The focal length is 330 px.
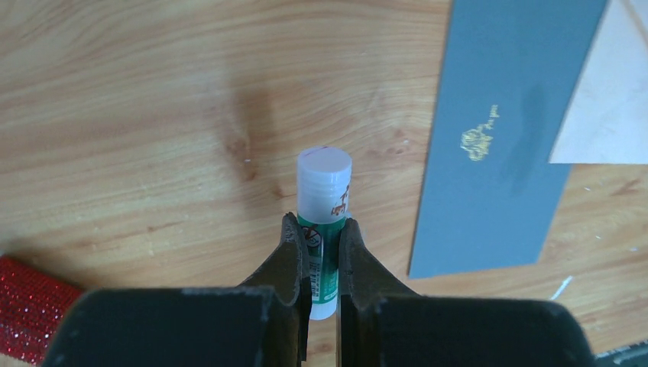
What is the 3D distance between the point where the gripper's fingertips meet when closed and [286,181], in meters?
0.054

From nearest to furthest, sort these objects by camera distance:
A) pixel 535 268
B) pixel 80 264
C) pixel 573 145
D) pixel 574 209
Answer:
pixel 80 264 < pixel 573 145 < pixel 574 209 < pixel 535 268

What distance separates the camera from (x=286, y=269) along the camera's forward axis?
0.292 feet

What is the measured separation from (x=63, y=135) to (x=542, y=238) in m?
0.316

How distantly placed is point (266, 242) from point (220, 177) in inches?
2.04

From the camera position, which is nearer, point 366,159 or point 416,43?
point 416,43

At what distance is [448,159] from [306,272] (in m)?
0.147

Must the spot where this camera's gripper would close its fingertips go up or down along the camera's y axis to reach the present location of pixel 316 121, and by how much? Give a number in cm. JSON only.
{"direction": "up", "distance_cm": 5.3}

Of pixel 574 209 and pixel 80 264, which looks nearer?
pixel 80 264

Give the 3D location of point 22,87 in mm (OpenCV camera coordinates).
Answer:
(-140, -45, 149)

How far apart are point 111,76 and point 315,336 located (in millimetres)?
214

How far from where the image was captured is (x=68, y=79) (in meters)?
0.152

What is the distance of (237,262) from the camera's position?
211mm

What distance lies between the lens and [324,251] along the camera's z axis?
0.408ft

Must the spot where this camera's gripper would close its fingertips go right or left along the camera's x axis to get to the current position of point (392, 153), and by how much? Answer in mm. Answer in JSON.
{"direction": "right", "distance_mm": 39}

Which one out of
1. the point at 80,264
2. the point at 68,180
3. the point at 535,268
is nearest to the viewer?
the point at 68,180

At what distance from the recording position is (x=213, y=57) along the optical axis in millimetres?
159

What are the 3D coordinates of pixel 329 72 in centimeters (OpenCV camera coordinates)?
(0.0, -5.9, 17.2)

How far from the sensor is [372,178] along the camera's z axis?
20.3cm

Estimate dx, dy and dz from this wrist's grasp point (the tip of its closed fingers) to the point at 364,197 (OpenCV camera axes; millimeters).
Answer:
(23, -11, 59)

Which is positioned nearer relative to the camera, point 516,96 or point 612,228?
point 516,96

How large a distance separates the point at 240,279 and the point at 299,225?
0.369 ft

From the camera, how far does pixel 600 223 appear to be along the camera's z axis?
259 mm

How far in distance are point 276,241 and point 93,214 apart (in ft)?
0.337

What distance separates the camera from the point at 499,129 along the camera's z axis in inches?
8.01

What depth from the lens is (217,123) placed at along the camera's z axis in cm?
17.2

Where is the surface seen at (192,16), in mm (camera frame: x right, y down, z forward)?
(-63, -78, 150)
